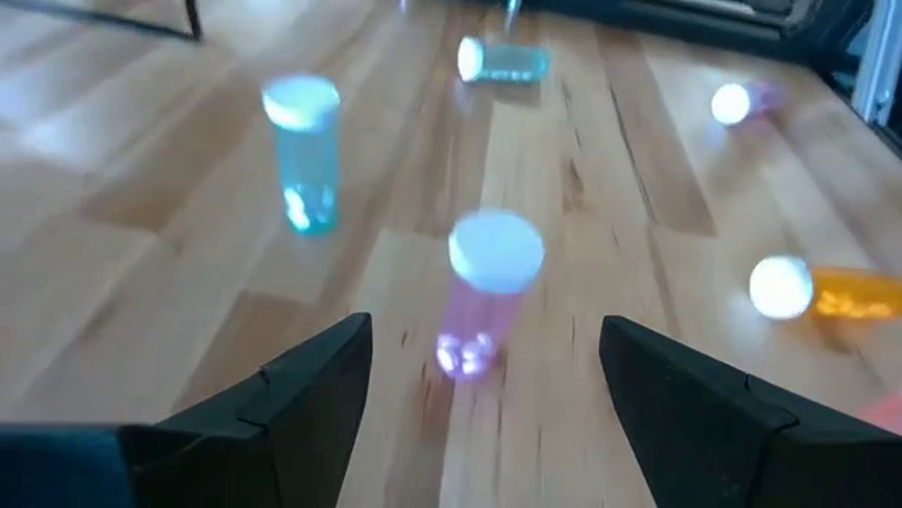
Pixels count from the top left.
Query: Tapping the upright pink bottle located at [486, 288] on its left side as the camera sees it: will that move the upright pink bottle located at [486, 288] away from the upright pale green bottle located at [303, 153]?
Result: yes
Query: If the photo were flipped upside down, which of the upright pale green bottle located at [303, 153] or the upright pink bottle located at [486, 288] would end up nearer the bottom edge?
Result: the upright pale green bottle
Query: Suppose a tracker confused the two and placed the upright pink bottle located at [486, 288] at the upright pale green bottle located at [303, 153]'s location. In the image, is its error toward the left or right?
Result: left
